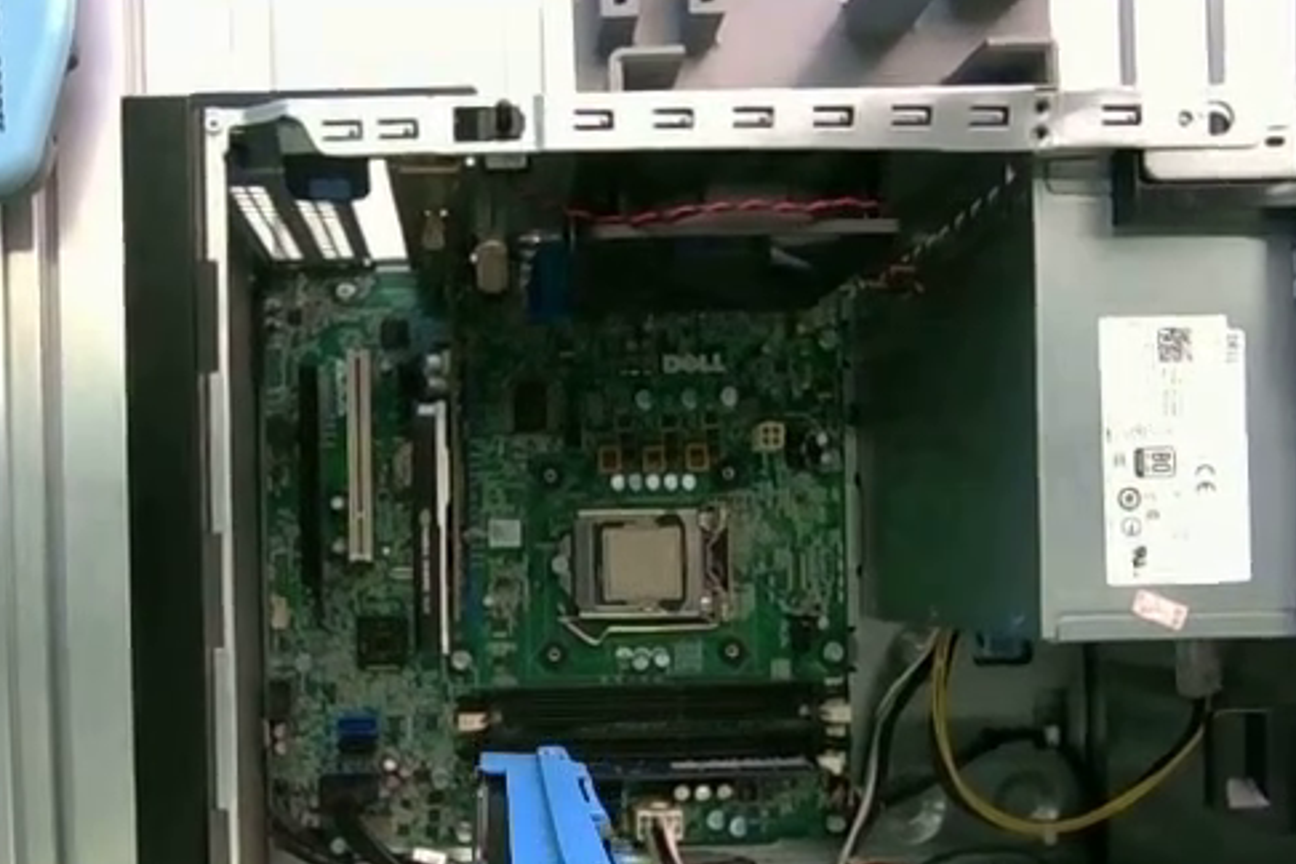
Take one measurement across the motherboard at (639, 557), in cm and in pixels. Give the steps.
Physical size ≈ 24.2 cm
Endpoints: (268, 557), (846, 557)
Size in the image = 846 - 268 = 578 px
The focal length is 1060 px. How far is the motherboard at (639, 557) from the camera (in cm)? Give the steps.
Depth = focal length * physical size / size in the image = 1060 * 24.2 / 578 = 44.4 cm
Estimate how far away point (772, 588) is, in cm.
44.3
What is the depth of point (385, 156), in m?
0.288
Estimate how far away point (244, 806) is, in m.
0.384
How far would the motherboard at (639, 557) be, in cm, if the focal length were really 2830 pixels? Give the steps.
Depth = focal length * physical size / size in the image = 2830 * 24.2 / 578 = 118.5 cm
